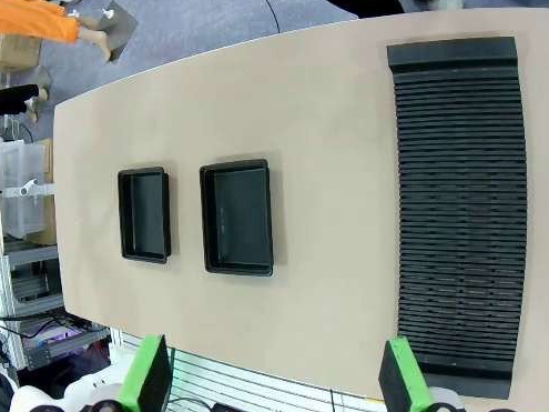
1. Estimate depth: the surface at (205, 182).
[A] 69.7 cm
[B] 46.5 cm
[A] 69.7 cm
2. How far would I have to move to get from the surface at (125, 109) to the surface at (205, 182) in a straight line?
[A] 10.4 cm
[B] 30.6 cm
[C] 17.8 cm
[B] 30.6 cm
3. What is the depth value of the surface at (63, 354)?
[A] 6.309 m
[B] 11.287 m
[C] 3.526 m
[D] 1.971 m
[D] 1.971 m
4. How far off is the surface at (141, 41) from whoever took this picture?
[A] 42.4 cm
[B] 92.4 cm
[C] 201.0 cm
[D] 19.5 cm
[C] 201.0 cm
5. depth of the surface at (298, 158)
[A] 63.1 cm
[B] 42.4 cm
[A] 63.1 cm
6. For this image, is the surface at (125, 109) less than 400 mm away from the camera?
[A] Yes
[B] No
[B] No
